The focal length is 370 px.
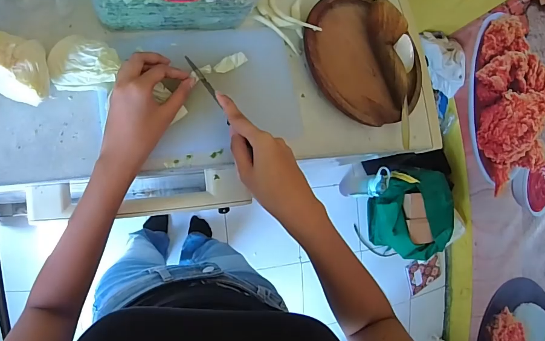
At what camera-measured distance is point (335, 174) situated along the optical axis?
5.198 feet

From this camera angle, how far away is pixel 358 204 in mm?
1546

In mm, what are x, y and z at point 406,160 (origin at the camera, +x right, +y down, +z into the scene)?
(582, -42, 1529)

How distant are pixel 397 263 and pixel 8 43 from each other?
1.659 metres

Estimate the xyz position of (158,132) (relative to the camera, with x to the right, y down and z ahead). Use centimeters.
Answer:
(-11.8, -4.0, 37.3)

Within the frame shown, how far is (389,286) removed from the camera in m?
1.604

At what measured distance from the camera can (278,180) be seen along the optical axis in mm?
371

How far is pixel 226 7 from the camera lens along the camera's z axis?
38.4 cm

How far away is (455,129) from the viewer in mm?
1598

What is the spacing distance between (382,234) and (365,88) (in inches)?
43.62

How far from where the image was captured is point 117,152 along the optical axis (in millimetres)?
354

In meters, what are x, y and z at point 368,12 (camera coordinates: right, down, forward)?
(0.151, -0.223, 0.494)

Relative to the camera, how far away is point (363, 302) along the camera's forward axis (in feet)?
1.281

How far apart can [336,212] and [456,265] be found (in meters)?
0.703

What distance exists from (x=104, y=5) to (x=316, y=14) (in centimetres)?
27.4

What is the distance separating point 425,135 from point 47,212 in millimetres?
543

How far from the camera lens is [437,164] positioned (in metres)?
1.589
